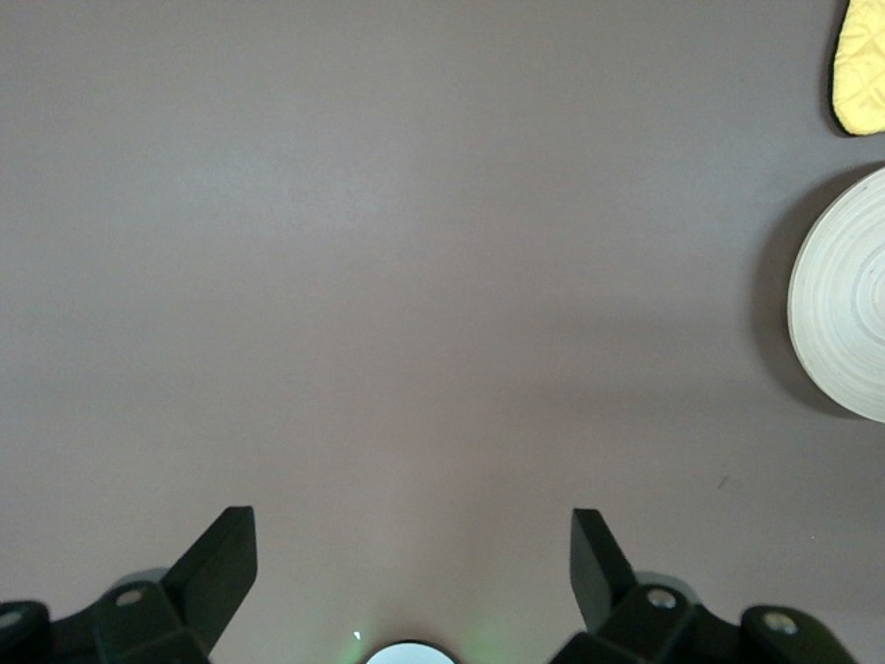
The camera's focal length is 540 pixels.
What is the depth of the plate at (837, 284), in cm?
60.7
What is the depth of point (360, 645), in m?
0.717
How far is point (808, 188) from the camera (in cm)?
60.3
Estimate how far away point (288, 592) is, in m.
0.709
